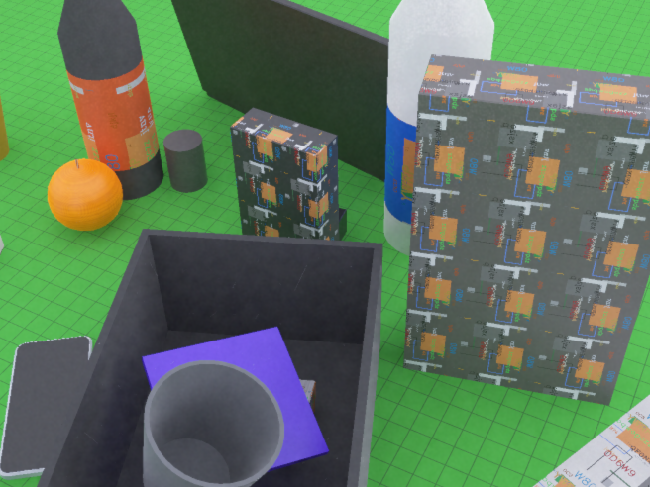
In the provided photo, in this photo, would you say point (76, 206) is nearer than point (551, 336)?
No

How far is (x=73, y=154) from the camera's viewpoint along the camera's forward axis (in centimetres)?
101.8

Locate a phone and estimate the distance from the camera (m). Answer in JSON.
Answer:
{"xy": [40, 402], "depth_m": 0.742}

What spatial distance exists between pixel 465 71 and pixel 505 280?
6.57 inches

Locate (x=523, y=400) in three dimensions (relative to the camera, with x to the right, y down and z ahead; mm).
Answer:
(166, 131, 743)

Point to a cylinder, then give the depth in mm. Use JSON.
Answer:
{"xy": [185, 160], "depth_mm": 933}

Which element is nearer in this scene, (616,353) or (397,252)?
(616,353)

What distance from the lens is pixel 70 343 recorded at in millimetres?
790

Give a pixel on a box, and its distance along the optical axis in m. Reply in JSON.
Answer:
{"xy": [285, 177], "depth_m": 0.769}

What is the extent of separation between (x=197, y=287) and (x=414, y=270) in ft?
0.641

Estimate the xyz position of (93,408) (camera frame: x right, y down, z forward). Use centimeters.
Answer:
(-16.4, 11.7, 62.6)

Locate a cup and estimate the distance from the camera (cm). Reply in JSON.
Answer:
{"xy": [209, 429], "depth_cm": 61.3}

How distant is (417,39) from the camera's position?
72.2 centimetres

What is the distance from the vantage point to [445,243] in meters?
0.664

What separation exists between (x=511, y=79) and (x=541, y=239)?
0.392ft

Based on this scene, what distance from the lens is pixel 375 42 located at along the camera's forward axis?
0.803m

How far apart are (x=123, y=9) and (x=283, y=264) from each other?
30.9 centimetres

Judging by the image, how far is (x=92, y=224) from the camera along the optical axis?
889mm

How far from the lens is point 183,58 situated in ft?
3.851

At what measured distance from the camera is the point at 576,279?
2.150 feet

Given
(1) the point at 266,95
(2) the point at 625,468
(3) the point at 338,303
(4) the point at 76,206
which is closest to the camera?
(2) the point at 625,468
